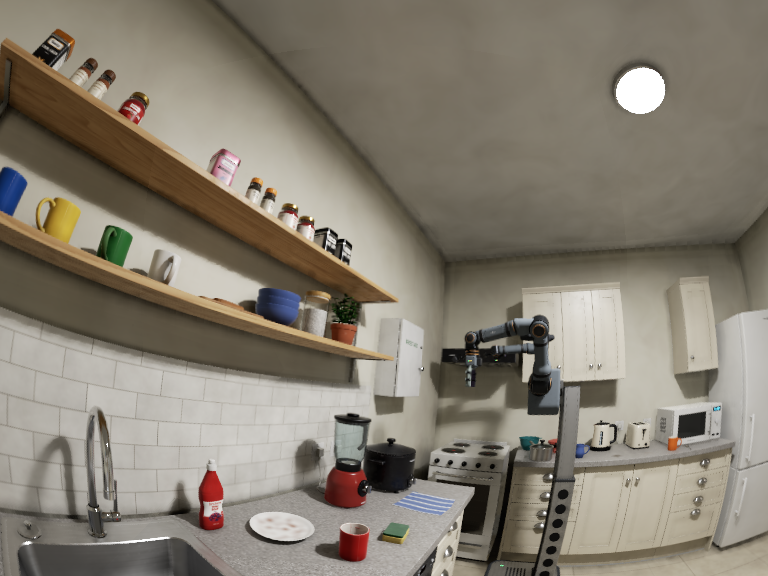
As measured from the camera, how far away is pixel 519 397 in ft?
8.048

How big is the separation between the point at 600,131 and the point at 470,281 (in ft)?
6.458

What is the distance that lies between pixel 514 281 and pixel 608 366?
3.989ft

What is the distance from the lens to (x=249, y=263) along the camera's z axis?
3.380 ft

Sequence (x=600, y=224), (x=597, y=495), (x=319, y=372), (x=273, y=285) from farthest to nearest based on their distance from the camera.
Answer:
1. (x=600, y=224)
2. (x=597, y=495)
3. (x=319, y=372)
4. (x=273, y=285)

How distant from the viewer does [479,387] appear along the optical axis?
2652 millimetres

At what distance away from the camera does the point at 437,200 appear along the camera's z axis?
2.144 m

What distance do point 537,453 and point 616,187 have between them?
1.883m

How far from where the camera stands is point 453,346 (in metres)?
2.892

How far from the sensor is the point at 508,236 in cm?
251.3

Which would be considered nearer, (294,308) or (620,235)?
(294,308)

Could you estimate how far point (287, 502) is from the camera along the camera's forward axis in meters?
0.930

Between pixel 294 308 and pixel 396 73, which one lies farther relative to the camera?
pixel 396 73

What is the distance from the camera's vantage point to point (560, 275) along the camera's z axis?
2.599 meters

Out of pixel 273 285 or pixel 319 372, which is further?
pixel 319 372

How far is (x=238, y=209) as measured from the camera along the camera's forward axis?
79.4cm

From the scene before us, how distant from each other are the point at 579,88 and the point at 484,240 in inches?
66.59

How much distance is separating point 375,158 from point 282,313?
4.041 ft

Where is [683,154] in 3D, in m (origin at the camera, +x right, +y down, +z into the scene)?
(1.815, -0.809, 1.120)

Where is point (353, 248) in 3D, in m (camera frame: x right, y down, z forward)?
(-0.164, -0.212, 1.651)

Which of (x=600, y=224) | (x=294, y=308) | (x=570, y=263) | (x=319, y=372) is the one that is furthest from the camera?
(x=570, y=263)

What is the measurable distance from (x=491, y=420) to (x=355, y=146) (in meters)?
2.455

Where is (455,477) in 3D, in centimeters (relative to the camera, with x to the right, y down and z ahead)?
(51.9, 137.6, 192.2)
